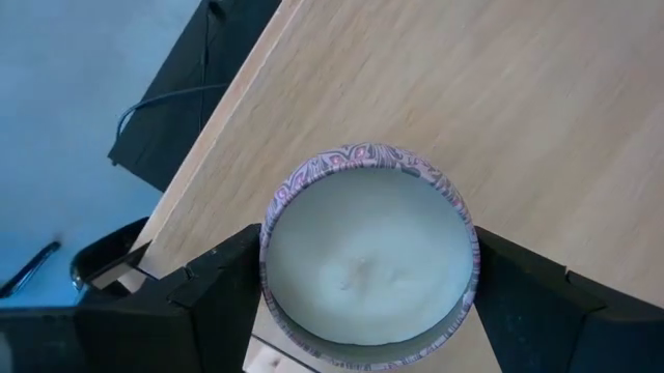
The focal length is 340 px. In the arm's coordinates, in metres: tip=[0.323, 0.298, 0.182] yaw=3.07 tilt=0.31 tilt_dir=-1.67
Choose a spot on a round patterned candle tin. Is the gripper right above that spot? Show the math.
Round patterned candle tin: pixel (368, 263)
Where the gripper would land: (365, 248)
Offset right in the image ≈ 0.000 m
Offset up in the image ≈ 0.000 m
Image right, in the arm's axes = (cos(yaw), sin(yaw)) = (cos(3.07), sin(3.07)) = (-0.997, 0.072)
Image up, in the arm's axes = (-sin(yaw), cos(yaw)) = (-0.072, -0.997)
Move = offset right × image right + offset up × image up = 0.000 × (-0.997, 0.072) + 0.000 × (-0.072, -0.997) = (0.000, 0.000) m
New position = tip + move = (0.323, 0.298) + (0.000, 0.000) = (0.323, 0.298) m
Distance to move = √(0.000² + 0.000²) = 0.000 m
Lined up (within 0.02 m)? 0.000 < 0.02, so yes
